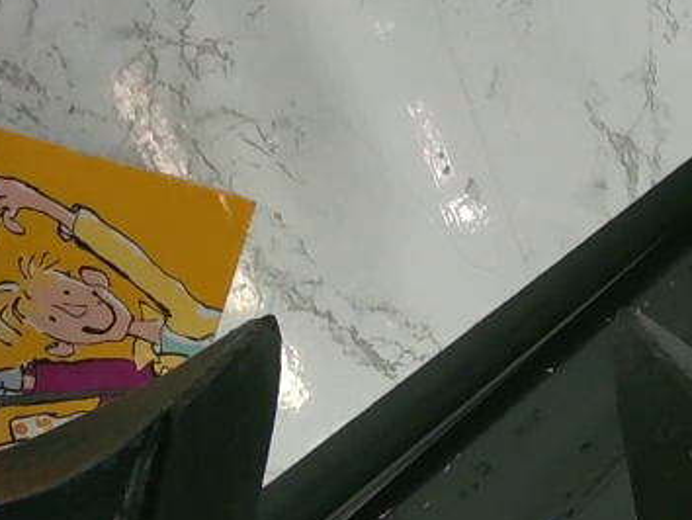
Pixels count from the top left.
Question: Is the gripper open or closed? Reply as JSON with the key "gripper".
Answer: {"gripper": "open"}

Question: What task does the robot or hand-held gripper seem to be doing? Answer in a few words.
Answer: Possibly picking up a book

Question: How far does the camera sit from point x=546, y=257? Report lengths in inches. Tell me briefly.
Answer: Depth: 11.9 inches.

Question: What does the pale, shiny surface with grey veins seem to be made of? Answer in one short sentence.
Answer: It seems to be made of marble or a marble-look material.

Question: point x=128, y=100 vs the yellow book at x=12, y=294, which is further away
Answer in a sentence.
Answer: Point x=128, y=100 lies farther out.

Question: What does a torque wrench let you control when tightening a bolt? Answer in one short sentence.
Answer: It lets you control how much turning force is applied to the bolt.

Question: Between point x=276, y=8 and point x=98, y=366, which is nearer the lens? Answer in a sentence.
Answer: Point x=98, y=366 is the nearer one.

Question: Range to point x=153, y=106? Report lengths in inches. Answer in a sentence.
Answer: Point x=153, y=106 sits about 8.6 inches away.

